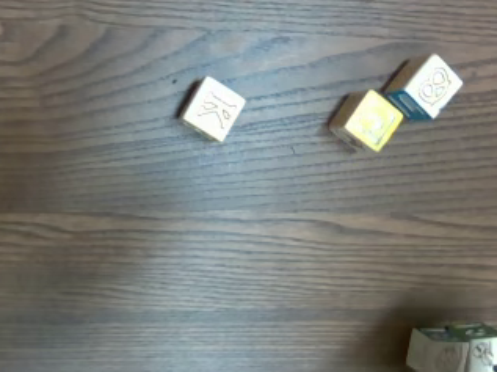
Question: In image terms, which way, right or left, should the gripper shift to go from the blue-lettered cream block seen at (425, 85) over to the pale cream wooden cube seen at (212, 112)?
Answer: left

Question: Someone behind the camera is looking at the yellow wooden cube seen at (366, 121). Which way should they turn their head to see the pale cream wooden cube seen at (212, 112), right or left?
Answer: left

